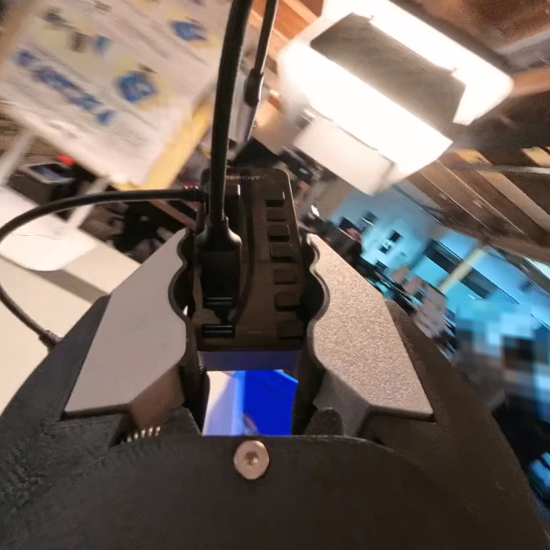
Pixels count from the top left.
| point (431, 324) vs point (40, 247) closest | point (40, 247) |
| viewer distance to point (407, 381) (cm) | 7.3 |
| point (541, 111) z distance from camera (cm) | 248.7 |
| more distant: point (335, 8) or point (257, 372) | point (257, 372) |
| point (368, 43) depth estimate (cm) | 29.4 |
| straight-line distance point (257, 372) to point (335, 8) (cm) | 44.8 |
